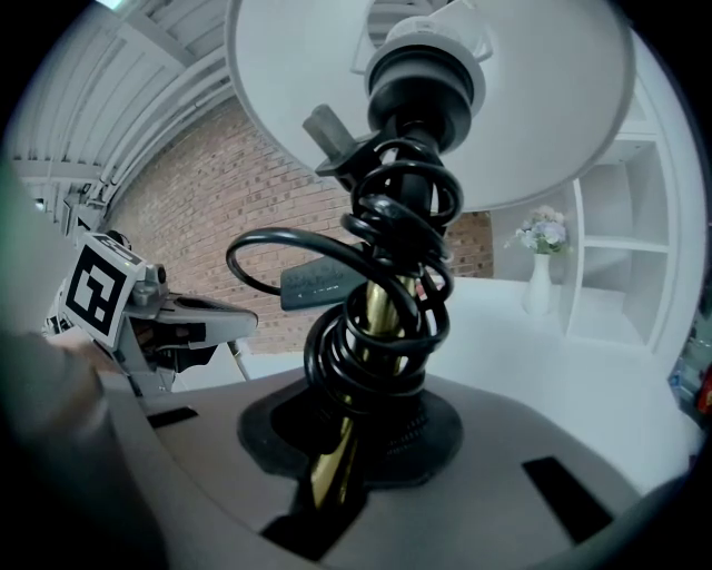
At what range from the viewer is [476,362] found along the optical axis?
1.078 ft

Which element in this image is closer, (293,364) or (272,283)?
(272,283)

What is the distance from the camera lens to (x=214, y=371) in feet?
2.989

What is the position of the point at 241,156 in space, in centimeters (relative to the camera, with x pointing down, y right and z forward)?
(-86.9, -78.9, 85.6)

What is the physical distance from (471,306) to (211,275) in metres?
1.631

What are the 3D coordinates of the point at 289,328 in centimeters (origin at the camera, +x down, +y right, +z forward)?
(32.9, -48.0, 113.3)

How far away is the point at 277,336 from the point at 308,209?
3.006ft

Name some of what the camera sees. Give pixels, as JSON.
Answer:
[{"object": "wide white cone shade", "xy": [523, 123]}, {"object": "black cord", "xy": [402, 292]}]

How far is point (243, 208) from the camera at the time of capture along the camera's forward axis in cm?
94.4

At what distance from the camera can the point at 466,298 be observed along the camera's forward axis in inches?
25.42

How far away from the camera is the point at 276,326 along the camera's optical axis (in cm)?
113.2

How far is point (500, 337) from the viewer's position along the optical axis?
366 mm

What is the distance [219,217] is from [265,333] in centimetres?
91.2

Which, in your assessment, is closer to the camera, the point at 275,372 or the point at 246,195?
the point at 246,195

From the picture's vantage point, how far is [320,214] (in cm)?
95.4

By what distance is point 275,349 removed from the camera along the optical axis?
1.178m

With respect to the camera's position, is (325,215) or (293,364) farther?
(293,364)

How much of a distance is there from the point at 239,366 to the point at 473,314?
1.701 meters
